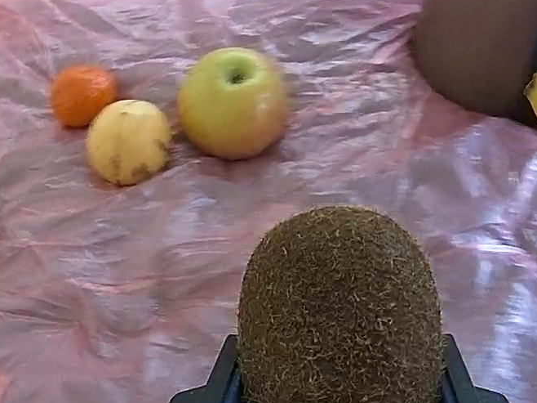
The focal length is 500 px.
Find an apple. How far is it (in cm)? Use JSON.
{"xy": [232, 102], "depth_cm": 27.4}
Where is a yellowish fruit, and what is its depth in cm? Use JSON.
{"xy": [129, 143], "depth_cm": 26.6}
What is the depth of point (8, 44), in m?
0.333
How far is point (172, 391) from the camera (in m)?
0.202
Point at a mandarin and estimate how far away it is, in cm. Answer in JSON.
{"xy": [84, 96], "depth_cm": 29.0}
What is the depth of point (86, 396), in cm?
20.0
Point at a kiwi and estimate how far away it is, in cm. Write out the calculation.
Pixel: (339, 364)
Endpoints: (241, 376), (445, 355)
Span in pixels = √((445 − 241)² + (376 − 355)²) = 205 px
True span ≈ 4.1 cm
Depth = focal length × true span / span in pixels = 500 × 4.1 / 205 = 10.0 cm
